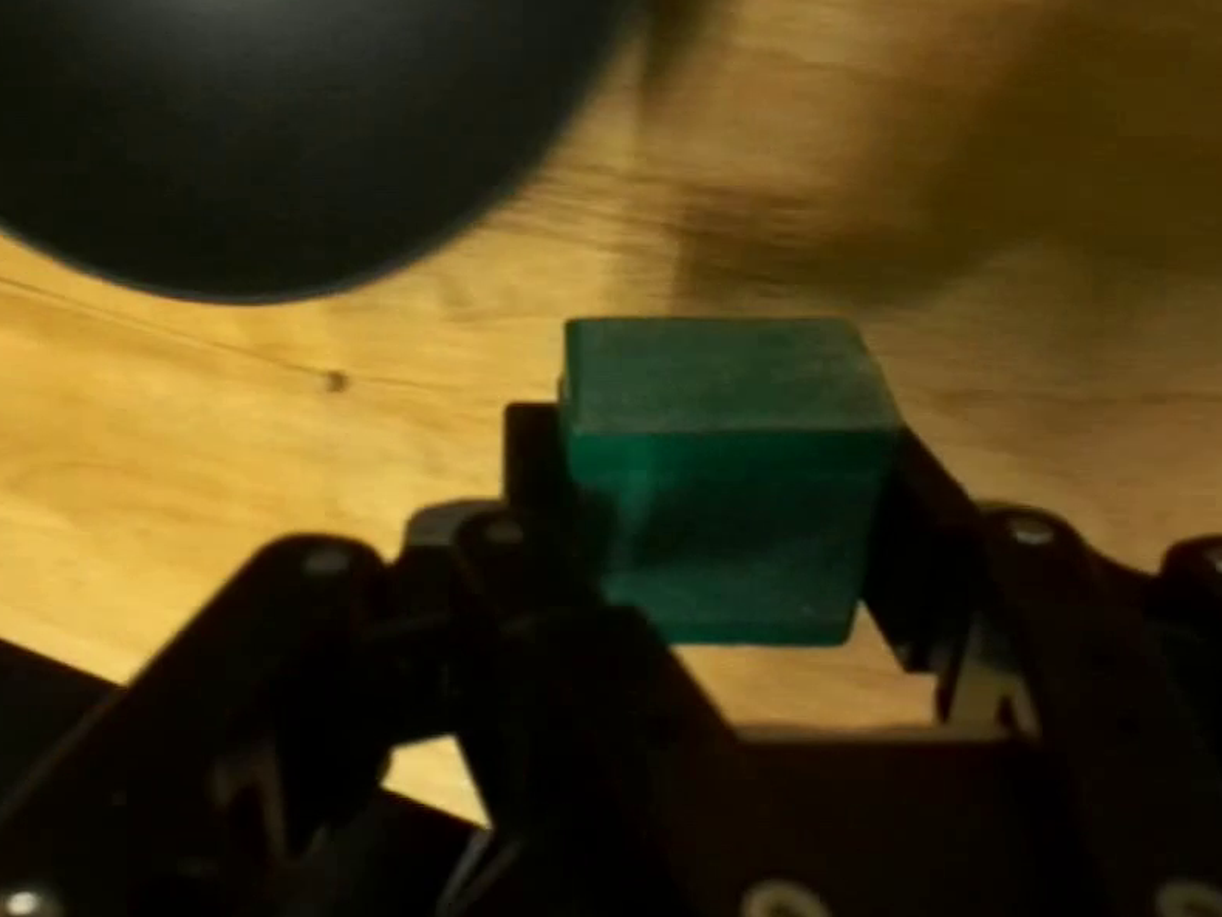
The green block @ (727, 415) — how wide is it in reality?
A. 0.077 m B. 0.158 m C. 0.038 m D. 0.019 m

C.

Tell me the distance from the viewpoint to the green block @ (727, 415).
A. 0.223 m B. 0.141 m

B.

